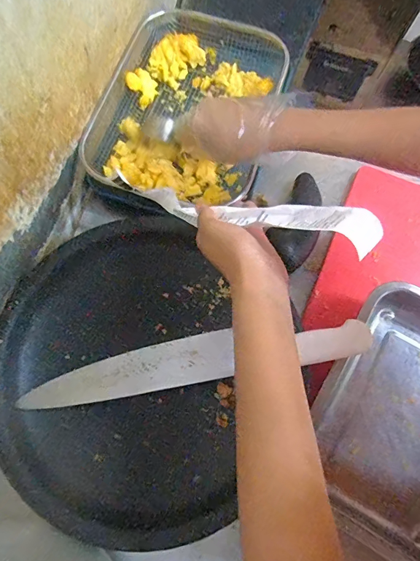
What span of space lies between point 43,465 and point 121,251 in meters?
0.238

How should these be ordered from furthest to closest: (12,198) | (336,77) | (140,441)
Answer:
(336,77) > (140,441) > (12,198)

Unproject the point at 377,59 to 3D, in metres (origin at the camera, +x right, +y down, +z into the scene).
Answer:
(0.447, -0.588, 1.024)

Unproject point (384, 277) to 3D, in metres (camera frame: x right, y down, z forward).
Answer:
(0.220, -0.004, 0.484)

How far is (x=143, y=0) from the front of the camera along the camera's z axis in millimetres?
497

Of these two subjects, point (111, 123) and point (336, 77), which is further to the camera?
point (336, 77)

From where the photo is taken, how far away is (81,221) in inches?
20.95

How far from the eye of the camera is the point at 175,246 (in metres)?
0.461

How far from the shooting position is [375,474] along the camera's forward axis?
1.384 ft

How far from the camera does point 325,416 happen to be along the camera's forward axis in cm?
44.9

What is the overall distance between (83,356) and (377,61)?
1077mm

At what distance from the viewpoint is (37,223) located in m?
0.431

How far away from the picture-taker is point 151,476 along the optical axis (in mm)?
398

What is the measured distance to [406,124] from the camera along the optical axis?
355 millimetres

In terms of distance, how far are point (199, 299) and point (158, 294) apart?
0.050 m

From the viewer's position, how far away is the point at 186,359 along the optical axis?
0.403 meters

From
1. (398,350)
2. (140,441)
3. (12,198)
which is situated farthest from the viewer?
(398,350)

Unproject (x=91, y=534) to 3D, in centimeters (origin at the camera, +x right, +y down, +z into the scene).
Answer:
(-11.1, 23.9, 36.2)

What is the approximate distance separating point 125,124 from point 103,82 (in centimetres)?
5.6

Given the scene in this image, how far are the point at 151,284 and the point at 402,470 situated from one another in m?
0.348

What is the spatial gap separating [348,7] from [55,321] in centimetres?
94.3

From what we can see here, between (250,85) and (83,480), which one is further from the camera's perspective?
(250,85)
